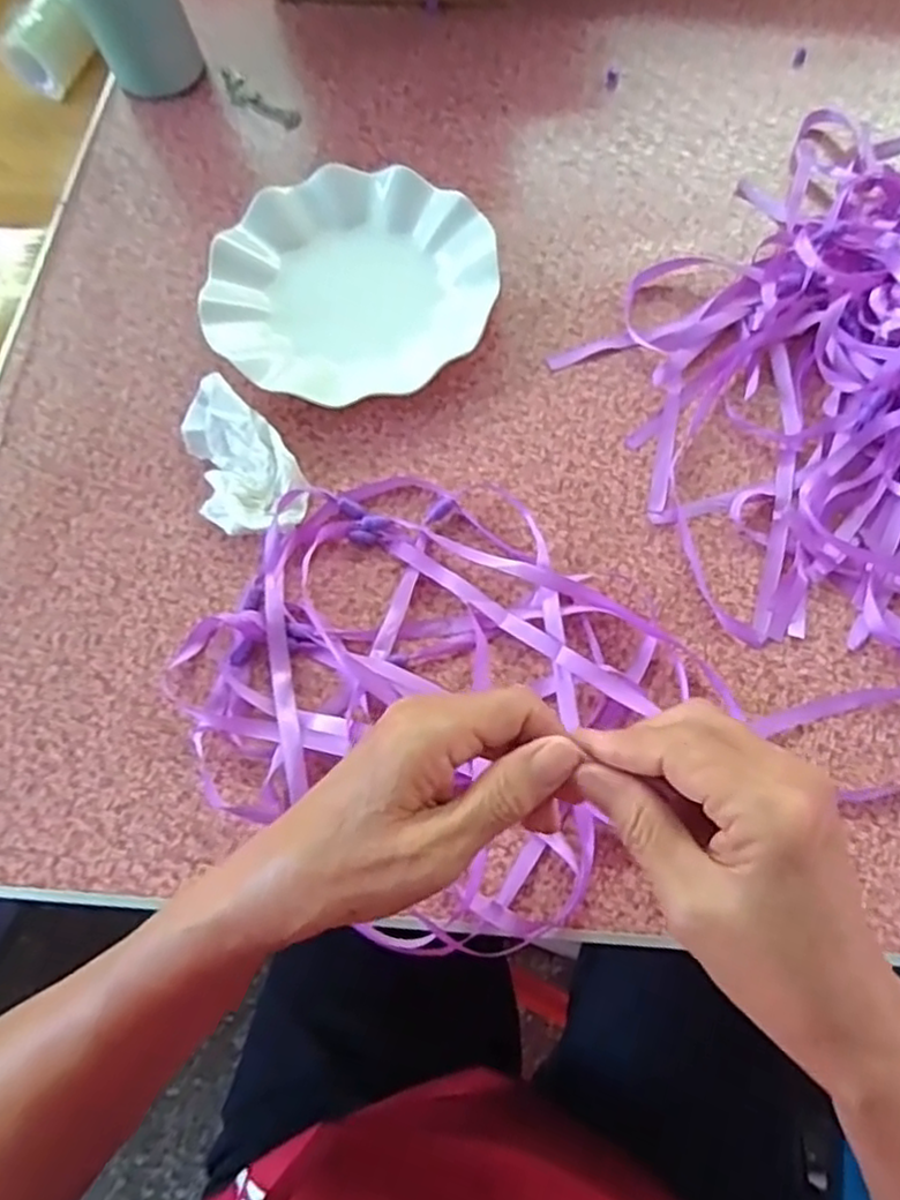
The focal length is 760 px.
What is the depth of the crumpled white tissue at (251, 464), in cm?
45.5
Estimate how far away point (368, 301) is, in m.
0.490
